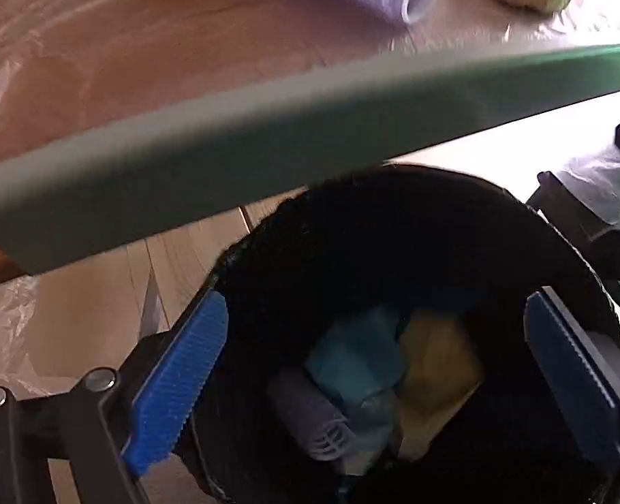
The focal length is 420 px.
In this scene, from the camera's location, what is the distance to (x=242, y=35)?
0.132 meters

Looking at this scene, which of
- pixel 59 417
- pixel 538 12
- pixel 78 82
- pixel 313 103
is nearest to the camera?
pixel 59 417

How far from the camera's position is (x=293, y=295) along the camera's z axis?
0.813 ft

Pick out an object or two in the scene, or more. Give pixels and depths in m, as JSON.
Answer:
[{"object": "round black bag-lined trash bin", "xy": [503, 243], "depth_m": 0.241}]

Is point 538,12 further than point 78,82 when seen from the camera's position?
Yes

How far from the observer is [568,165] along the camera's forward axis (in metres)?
0.471

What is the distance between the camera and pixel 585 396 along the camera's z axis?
7.1cm

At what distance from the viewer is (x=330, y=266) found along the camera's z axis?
25.2 cm

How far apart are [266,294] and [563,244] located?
0.573 ft

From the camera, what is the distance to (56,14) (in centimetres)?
13.4

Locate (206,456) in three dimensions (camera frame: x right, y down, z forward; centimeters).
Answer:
(-4.6, 8.7, 15.9)

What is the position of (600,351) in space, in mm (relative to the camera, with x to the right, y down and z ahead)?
(62, 25, 74)

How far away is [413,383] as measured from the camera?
302 millimetres

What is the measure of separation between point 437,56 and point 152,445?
0.399 feet

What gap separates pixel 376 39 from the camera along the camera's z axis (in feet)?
0.449

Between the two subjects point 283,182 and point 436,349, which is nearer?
point 283,182

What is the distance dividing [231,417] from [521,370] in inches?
8.01

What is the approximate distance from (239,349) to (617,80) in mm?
245
